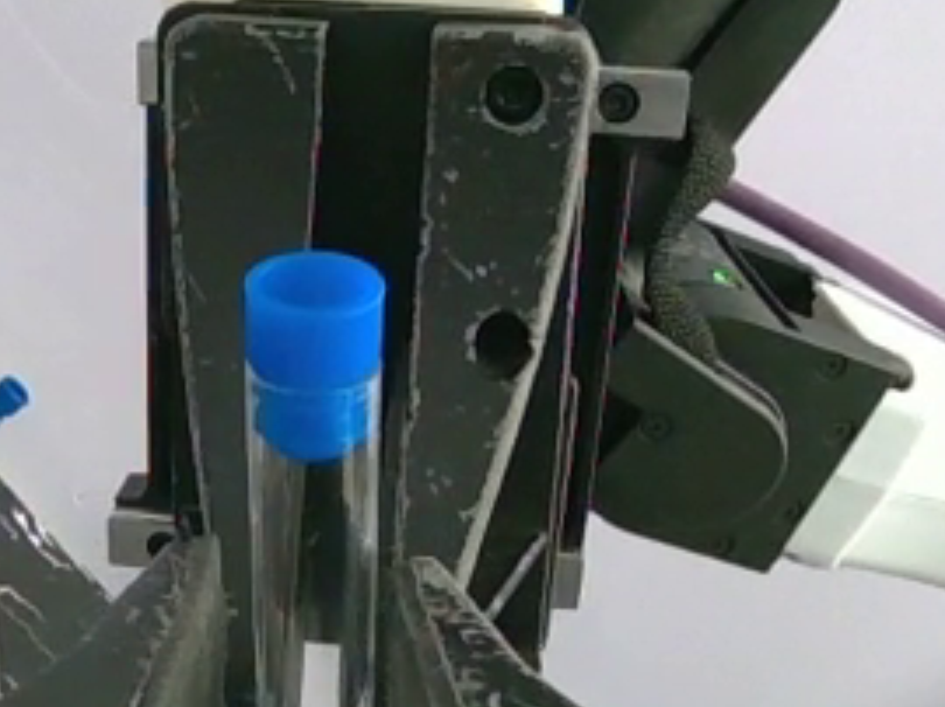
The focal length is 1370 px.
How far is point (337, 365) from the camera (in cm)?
12.2
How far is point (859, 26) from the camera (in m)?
0.633
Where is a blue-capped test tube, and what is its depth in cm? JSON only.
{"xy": [309, 299], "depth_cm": 12.1}
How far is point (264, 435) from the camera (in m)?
0.127
